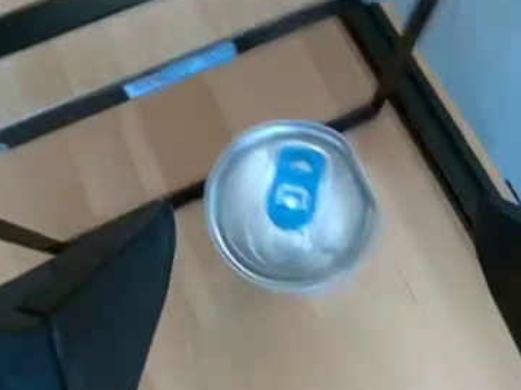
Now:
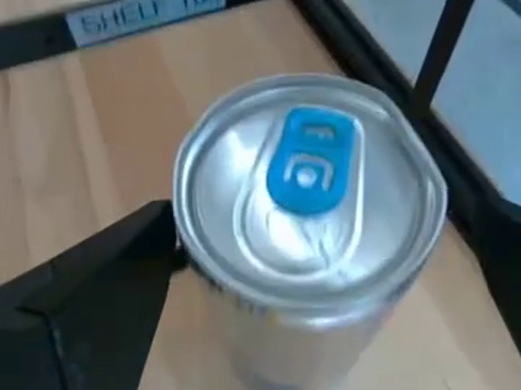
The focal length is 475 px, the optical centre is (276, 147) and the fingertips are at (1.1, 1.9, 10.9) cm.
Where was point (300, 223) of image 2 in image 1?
[288, 234]
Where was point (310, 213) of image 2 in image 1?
[294, 227]
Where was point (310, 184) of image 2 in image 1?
[294, 206]
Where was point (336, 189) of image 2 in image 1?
[311, 208]
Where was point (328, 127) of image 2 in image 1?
[306, 161]
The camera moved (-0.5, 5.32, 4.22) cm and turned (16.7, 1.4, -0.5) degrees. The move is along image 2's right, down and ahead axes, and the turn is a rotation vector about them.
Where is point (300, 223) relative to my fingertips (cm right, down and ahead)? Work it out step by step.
In image 1: (288, 234)
Lens distortion: small
With the camera's turn undone = (288, 234) rotated by (-16.7, -1.4, 0.5) degrees = (275, 390)
Parallax in y = 390 − 223 = 167 px
Pixels from centre = 390 − 147 = 243 px
Depth = (focal length × move down − pixels from centre × move ahead) ÷ parallax = (475 × 5.32 − 243 × 4.22) ÷ 167 = (2527 − 1025.46) ÷ 167 = 1501.54 ÷ 167 = 9.0 cm
Right of the camera = (x − centre x) × depth ÷ focal length = (300 − 276) × 9.0 ÷ 475 = 0.5 cm
Down from the camera = (y − centre y) × depth ÷ focal length = (223 − 147) × 9.0 ÷ 475 = 1.4 cm
Offset = (right, down, depth) − fingertips = (0.5, 1.4, 9.0) − (1.1, 1.9, 10.9) = (-0.6, -0.5, -1.9) cm
Between the fingers? maybe
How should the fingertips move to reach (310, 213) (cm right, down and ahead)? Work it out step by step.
In image 1: (294, 227)
Lens distortion: small
With the camera's turn undone = (294, 227) rotated by (-16.7, -1.4, 0.5) degrees = (282, 381)
Parallax in y = 381 − 213 = 168 px
Pixels from centre = 381 − 147 = 234 px
Depth = (focal length × move down − pixels from centre × move ahead) ÷ parallax = (475 × 5.32 − 234 × 4.22) ÷ 168 = (2527 − 987.48) ÷ 168 = 1539.52 ÷ 168 = 9.2 cm
Right of the camera = (x − centre x) × depth ÷ focal length = (310 − 276) × 9.2 ÷ 475 = 0.7 cm
Down from the camera = (y − centre y) × depth ÷ focal length = (213 − 147) × 9.2 ÷ 475 = 1.3 cm
Offset = (right, down, depth) − fingertips = (0.7, 1.3, 9.2) − (1.1, 1.9, 10.9) = (-0.4, -0.6, -1.7) cm
Between the fingers? maybe
